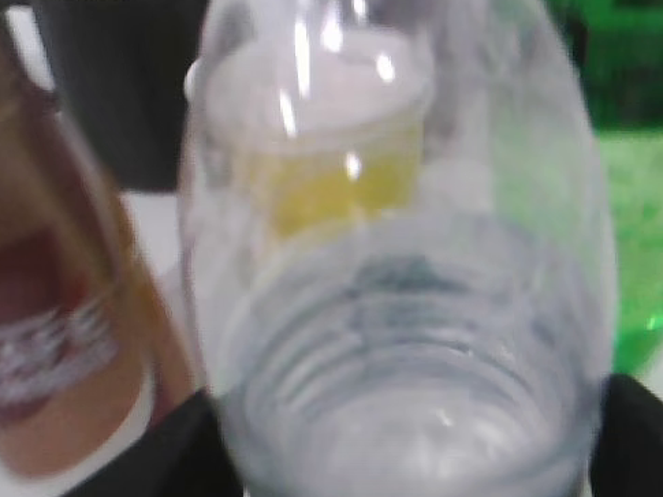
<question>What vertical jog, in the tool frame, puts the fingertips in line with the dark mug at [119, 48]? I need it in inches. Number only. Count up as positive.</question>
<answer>2.0</answer>
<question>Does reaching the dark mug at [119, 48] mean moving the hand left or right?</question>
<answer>left</answer>
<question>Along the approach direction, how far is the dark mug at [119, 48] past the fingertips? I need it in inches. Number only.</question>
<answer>7.1</answer>
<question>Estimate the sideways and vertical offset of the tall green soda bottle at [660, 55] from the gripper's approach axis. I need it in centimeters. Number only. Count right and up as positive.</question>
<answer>4.6, 6.2</answer>
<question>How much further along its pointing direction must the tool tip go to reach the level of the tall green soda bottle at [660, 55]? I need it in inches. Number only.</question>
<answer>1.3</answer>
